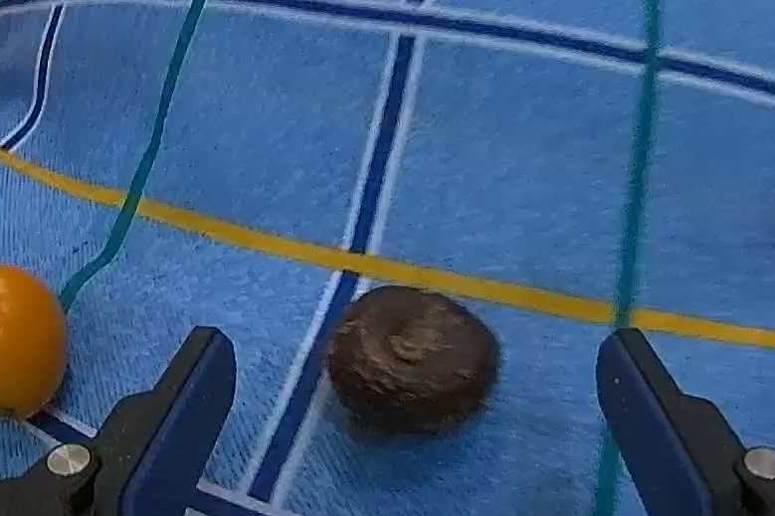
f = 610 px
- Turned a quarter turn counterclockwise, would the small orange fruit seen at (x=6, y=337) sit above the dark brown wrinkled fruit seen at (x=412, y=372) in the picture?
- no
- After rotating the image 360 degrees, is the dark brown wrinkled fruit seen at (x=412, y=372) on the left or right of the small orange fruit seen at (x=6, y=337)?
- right
